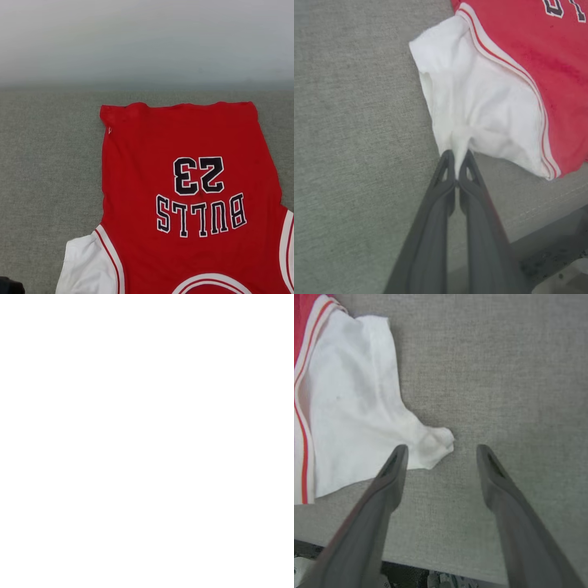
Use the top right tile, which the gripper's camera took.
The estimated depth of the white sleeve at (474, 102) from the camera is 0.14 m.
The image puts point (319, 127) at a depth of 0.14 m.
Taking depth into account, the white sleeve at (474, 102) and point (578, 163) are 0.11 m apart.
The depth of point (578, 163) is 0.16 m.
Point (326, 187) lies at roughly 0.14 m from the camera.
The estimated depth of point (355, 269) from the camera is 0.13 m.
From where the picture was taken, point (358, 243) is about 0.14 m away.
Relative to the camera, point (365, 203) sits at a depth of 0.14 m.
